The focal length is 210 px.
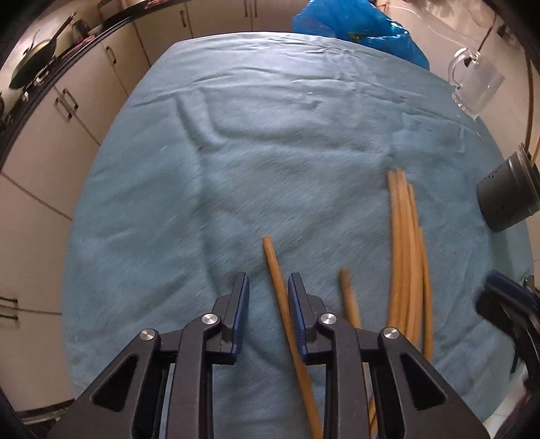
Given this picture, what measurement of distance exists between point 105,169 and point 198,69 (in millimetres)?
181

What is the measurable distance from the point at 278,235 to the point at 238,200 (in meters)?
0.038

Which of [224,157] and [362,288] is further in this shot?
[224,157]

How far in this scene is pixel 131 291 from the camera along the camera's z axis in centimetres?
12.2

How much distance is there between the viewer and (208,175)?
0.154 m

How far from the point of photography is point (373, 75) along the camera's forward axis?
22.2 cm

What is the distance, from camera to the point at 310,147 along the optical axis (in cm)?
16.6

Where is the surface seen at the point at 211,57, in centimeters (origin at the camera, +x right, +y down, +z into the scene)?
(-8.6, -25.5, 22.8)

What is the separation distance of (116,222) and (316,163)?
0.174 meters

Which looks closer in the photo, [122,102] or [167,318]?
[167,318]

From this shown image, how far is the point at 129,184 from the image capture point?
15.1cm

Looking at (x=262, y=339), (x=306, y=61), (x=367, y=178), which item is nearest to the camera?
(x=262, y=339)

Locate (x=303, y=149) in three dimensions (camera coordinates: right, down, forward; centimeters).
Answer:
(3.0, -6.4, 16.5)

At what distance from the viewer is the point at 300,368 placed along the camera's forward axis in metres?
0.110

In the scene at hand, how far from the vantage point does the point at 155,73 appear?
21.9 cm

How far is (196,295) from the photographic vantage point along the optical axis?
4.91 inches

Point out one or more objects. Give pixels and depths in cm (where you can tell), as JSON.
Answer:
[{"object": "lone chopstick", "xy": [273, 267], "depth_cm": 13.0}, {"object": "clear glass mug", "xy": [475, 84]}, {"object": "blue-clothed table", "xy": [236, 142], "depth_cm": 16.6}]

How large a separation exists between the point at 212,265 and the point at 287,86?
205 mm
